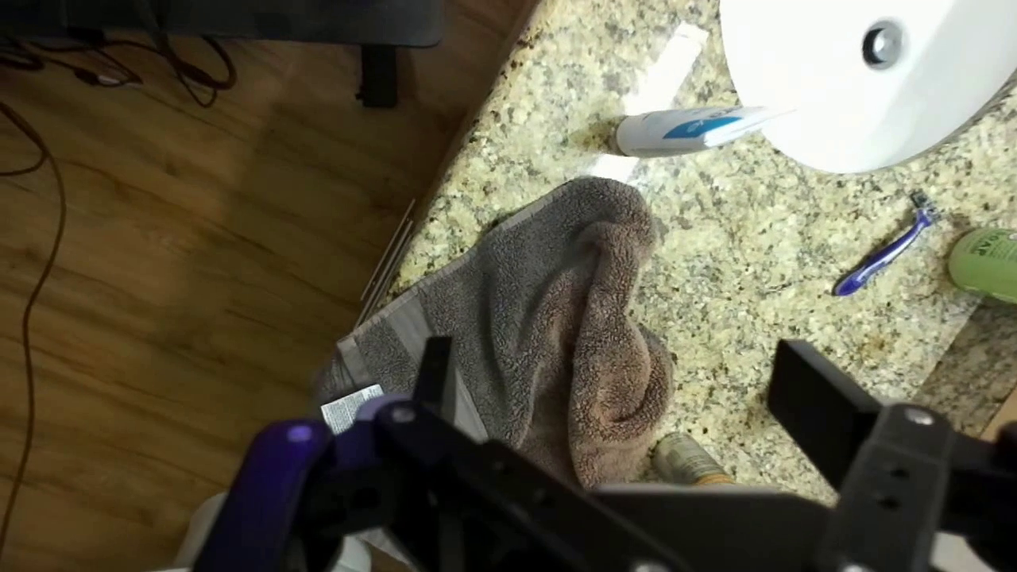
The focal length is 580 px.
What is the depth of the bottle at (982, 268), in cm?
56.2
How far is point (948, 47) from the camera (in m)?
0.562
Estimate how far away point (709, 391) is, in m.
0.602
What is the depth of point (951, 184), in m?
0.585
